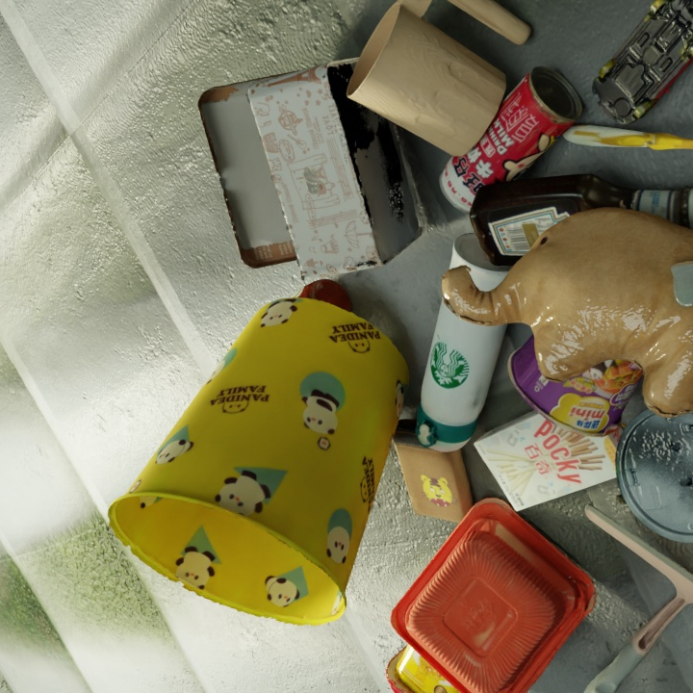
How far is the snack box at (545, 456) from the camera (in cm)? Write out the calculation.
Edge pixels: (493, 477), (614, 435)
True span across the view ≈ 12.4 cm
Apparent span = √((614 − 493)² + (477 − 435)²) = 128 px
Focal length ≈ 880 px
Depth = focal length × true span ÷ apparent span = 880 × 12.4 ÷ 128 = 85.2 cm
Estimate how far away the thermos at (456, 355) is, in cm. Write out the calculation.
Edge pixels: (477, 237), (428, 448)
True span across the view ≈ 20.6 cm
Apparent span = √((477 − 428)² + (448 − 237)²) = 217 px
Depth = focal length × true span ÷ apparent span = 880 × 20.6 ÷ 217 = 83.5 cm
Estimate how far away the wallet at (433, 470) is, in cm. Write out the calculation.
Edge pixels: (412, 419), (441, 519)
True span across the view ≈ 11.4 cm
Apparent span = √((441 − 412)² + (519 − 419)²) = 104 px
Depth = focal length × true span ÷ apparent span = 880 × 11.4 ÷ 104 = 96.5 cm
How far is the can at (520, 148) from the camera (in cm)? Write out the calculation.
Edge pixels: (449, 202), (569, 82)
True span across the view ≈ 14.1 cm
Apparent span = √((569 − 449)² + (202 − 82)²) = 170 px
Depth = focal length × true span ÷ apparent span = 880 × 14.1 ÷ 170 = 73.0 cm
